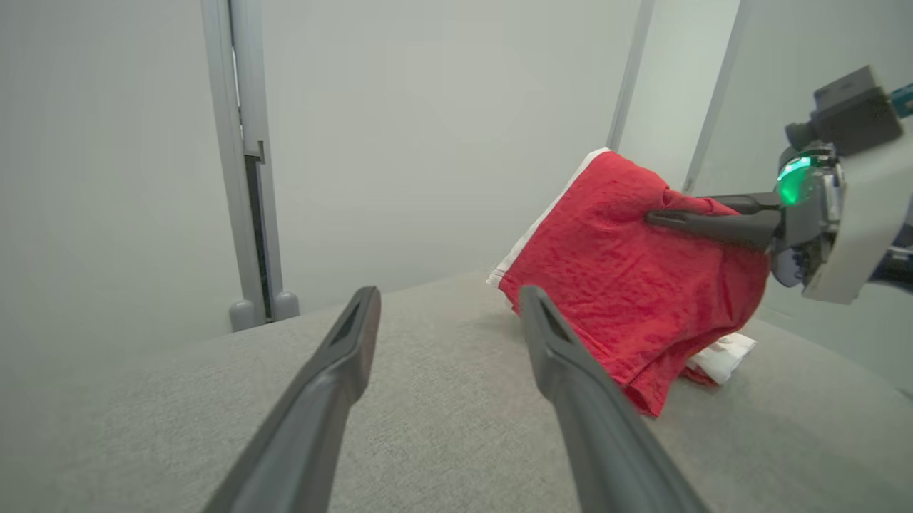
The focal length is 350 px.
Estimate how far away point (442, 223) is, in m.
0.81
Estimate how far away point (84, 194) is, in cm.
42.4
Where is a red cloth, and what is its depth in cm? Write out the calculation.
Position in the image: (654, 289)
Edge pixels: (555, 205), (719, 336)
Apparent size = sqrt((719 - 555)^2 + (336 - 205)^2) = 210 px
Real size: about 16.7 cm
Depth = focal length * real size / apparent size = 350 * 16.7 / 210 = 27.8 cm
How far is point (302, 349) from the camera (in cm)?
30.0
